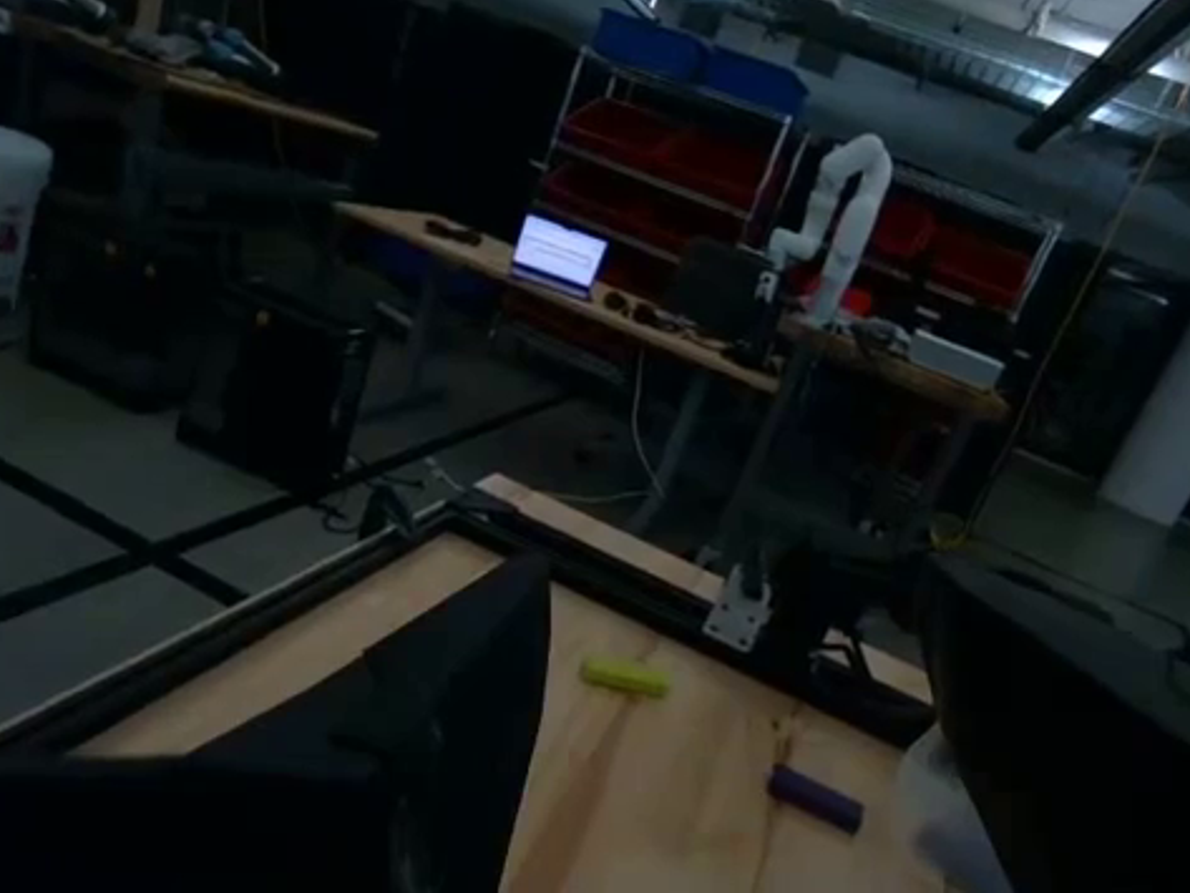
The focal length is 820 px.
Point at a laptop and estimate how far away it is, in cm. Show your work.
Position in the image: (557, 250)
Edge pixels: (519, 244), (597, 271)
Size in the image = sqrt((597 - 519)^2 + (271 - 244)^2) = 83 px
True size: about 29.6 cm
Depth = focal length * true size / size in the image = 820 * 29.6 / 83 = 292.4 cm
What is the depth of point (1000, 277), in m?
3.911
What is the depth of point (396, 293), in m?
3.934
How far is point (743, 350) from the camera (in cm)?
284.7
